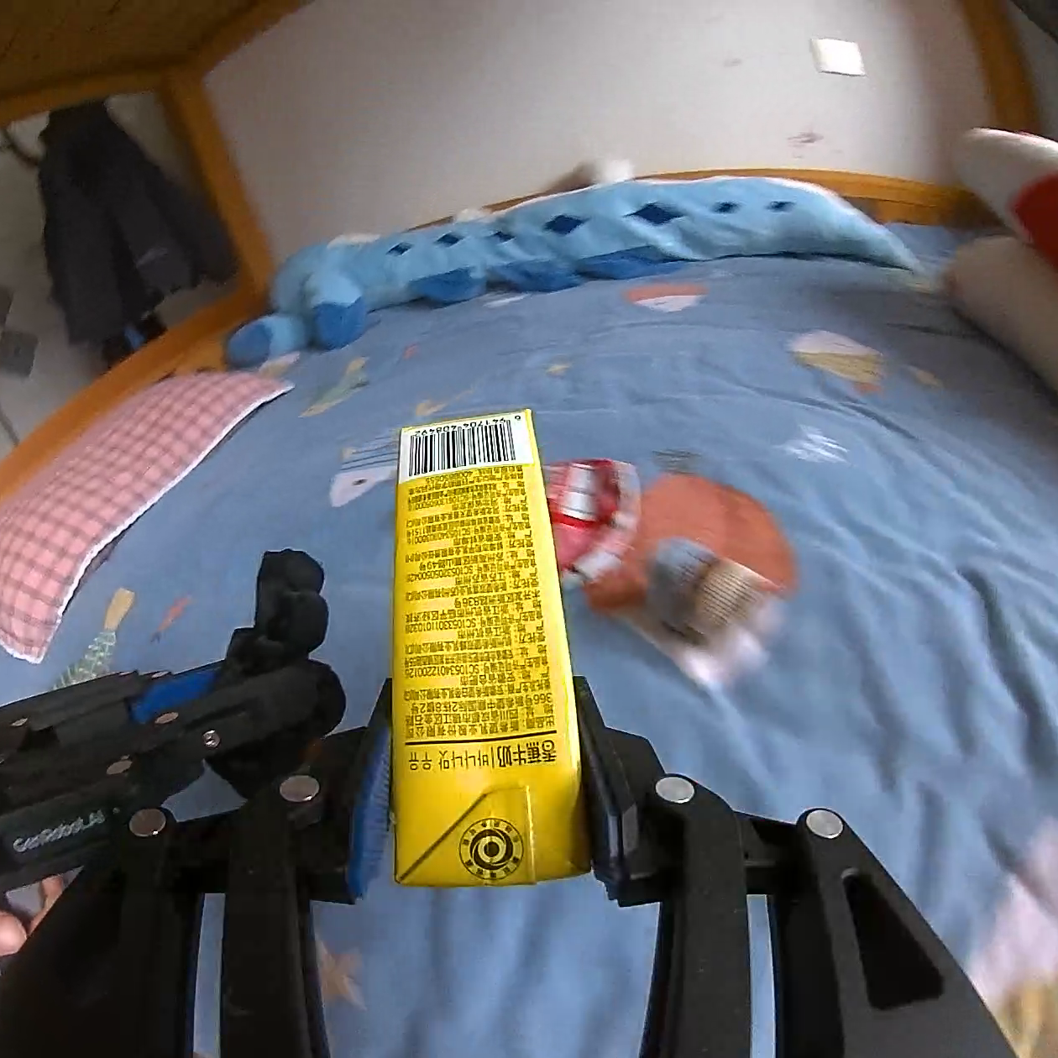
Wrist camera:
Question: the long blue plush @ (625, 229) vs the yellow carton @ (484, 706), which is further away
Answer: The long blue plush.

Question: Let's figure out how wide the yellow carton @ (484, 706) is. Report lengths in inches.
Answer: 1.5 in.

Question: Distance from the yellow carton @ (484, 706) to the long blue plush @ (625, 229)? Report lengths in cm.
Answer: 96.8 cm.

